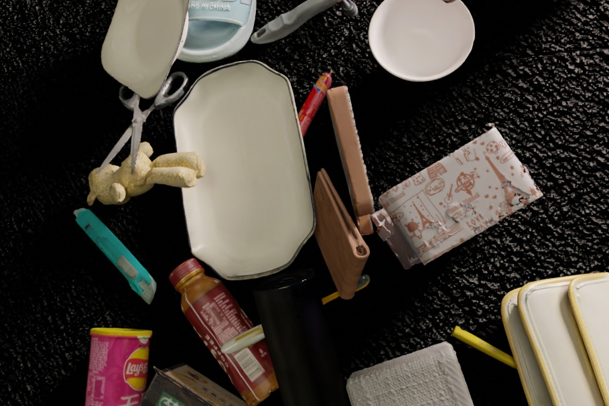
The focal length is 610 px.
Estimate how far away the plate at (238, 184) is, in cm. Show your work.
Edges: (228, 63), (263, 277)
Actual size parallel to the image plane ~ 26.1 cm
Apparent size = sqrt((263 - 228)**2 + (277 - 63)**2) = 217 px
Depth = focal length * actual size / apparent size = 610 * 26.1 / 217 = 73.4 cm
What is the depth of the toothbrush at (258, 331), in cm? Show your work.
Edges: (221, 351), (369, 277)
Actual size parallel to the image plane ~ 18.4 cm
Apparent size = sqrt((369 - 221)**2 + (351 - 277)**2) = 165 px
Depth = focal length * actual size / apparent size = 610 * 18.4 / 165 = 68.0 cm
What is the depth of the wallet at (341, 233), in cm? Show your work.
Edges: (316, 177), (359, 280)
Actual size parallel to the image plane ~ 12.3 cm
Apparent size = sqrt((359 - 316)**2 + (280 - 177)**2) = 112 px
Depth = focal length * actual size / apparent size = 610 * 12.3 / 112 = 67.0 cm
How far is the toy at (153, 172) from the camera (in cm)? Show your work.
Edges: (88, 184), (200, 156)
Actual size parallel to the image plane ~ 14.0 cm
Apparent size = sqrt((200 - 88)**2 + (184 - 156)**2) = 115 px
Depth = focal length * actual size / apparent size = 610 * 14.0 / 115 = 74.3 cm
